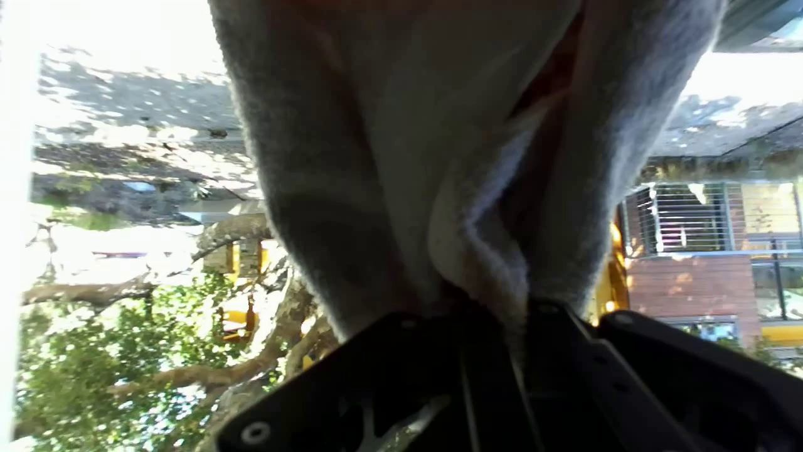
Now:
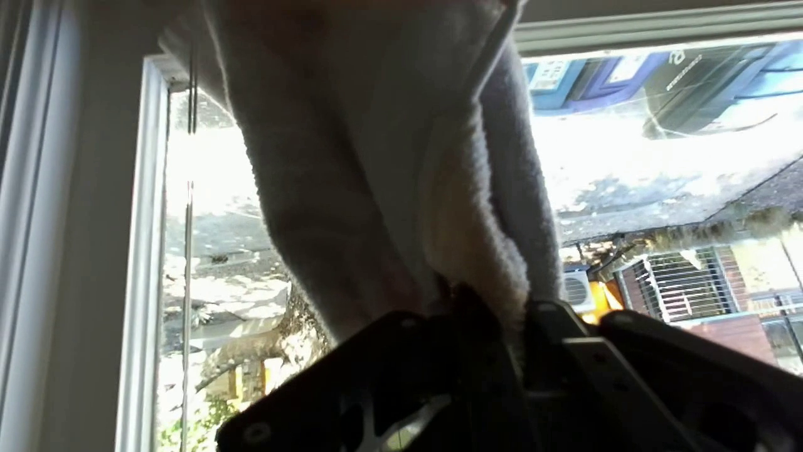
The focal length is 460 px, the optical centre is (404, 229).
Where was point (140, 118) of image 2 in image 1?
out of view
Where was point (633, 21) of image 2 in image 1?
out of view
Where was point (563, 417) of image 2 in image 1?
on the gripper
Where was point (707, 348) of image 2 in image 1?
on the gripper
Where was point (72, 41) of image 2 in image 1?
out of view
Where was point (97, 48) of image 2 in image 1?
out of view
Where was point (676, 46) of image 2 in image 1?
out of view
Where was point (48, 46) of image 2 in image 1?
out of view
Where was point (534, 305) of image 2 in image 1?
on the gripper
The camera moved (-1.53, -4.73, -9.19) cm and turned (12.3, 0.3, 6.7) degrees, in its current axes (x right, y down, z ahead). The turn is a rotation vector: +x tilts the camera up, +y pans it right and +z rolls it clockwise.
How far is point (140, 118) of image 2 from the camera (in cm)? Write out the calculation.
Same point in image 1: out of view, so can't triangulate
Estimated depth ~ 30.4 cm
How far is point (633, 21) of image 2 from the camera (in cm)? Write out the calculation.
Same point in image 1: out of view, so can't triangulate
Estimated depth ~ 35.3 cm
